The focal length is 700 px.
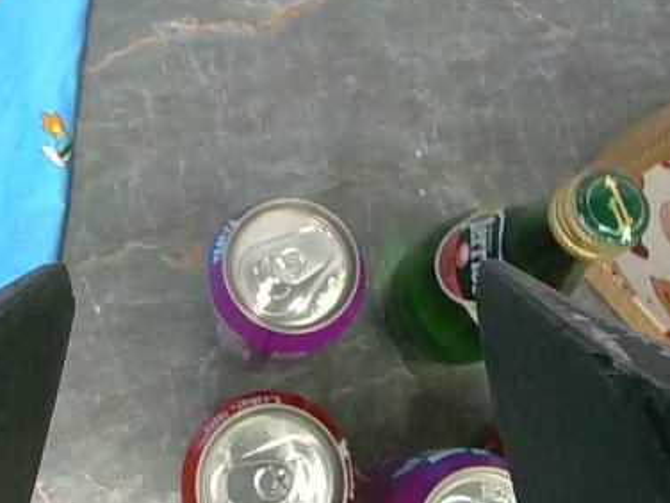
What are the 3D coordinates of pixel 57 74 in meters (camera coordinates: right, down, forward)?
(-0.158, -0.101, 0.379)

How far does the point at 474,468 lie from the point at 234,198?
0.656 feet

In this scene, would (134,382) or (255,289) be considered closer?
(255,289)

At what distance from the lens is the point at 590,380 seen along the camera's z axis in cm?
9.7

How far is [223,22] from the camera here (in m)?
0.421

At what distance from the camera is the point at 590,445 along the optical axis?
0.098 metres

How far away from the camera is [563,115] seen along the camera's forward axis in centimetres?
44.4

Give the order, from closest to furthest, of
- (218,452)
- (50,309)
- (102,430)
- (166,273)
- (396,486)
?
(50,309) → (218,452) → (396,486) → (102,430) → (166,273)

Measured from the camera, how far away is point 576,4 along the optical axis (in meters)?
0.469

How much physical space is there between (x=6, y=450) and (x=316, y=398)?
267 mm

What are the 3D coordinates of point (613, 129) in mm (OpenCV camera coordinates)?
(176, -78, 448)

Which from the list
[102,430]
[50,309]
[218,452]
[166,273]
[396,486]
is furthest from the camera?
[166,273]

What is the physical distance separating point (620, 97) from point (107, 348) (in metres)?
0.352

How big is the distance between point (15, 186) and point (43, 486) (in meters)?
0.154

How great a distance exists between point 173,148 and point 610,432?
33.9 cm

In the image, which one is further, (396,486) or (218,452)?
(396,486)

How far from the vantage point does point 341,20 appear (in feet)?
1.428

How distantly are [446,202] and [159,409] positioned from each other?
0.650ft

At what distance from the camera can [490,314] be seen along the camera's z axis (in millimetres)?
142

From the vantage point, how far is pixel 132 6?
1.357 ft

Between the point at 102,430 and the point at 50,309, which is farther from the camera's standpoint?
the point at 102,430

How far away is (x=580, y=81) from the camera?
0.453 meters

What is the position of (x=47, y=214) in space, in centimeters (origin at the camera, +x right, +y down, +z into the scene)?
(-15.5, -1.9, 36.2)
